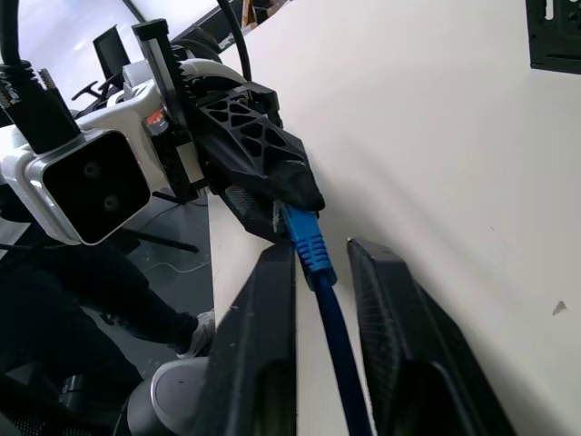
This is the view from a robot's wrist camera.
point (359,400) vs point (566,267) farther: point (566,267)
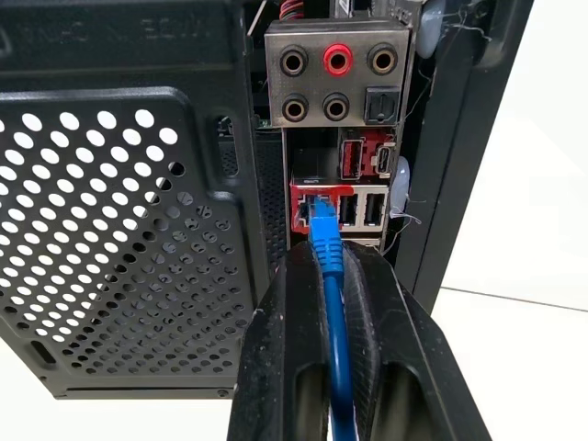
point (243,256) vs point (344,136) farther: point (243,256)
